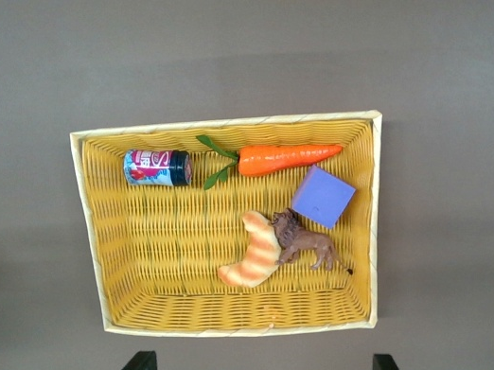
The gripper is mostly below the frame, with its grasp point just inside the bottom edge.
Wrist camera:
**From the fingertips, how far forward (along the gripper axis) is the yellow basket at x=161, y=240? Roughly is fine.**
Estimated 39 cm.

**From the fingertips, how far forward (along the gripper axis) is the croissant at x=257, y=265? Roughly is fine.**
Estimated 35 cm.

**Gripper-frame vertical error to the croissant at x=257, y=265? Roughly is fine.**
It's 3 cm down.

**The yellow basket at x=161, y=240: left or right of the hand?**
I'm going with left.

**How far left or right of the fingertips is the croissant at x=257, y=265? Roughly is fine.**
Maybe 4 cm to the left.

